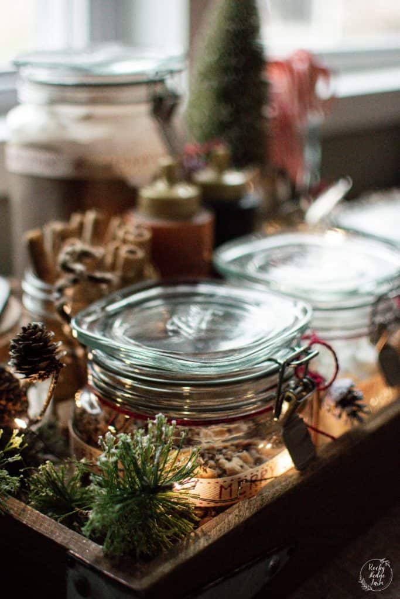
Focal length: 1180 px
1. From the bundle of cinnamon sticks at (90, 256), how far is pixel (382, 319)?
17.3 centimeters
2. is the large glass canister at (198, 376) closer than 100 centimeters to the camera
Yes
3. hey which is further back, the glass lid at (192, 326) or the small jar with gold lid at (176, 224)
The small jar with gold lid
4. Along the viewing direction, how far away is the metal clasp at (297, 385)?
58.3 centimeters
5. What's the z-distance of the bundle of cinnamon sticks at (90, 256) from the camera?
65.3 centimeters
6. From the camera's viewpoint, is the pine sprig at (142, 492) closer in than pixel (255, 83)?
Yes
